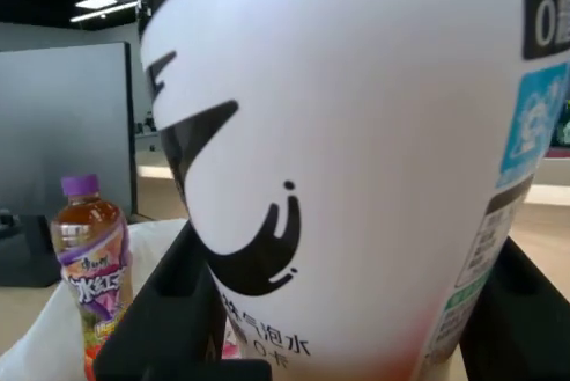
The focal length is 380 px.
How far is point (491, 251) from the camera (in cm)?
6.7
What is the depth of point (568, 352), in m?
0.067
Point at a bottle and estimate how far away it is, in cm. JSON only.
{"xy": [89, 225], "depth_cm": 35.7}
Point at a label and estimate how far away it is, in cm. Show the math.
Pixel: (543, 85)
Edges: (520, 180), (547, 68)
Size in pixels = √((547 − 520)² + (180 − 68)²) = 115 px
Real size ≈ 1.7 cm
Depth = focal length × real size / size in pixels = 380 × 1.7 / 115 = 5.6 cm
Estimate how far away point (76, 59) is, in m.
0.648
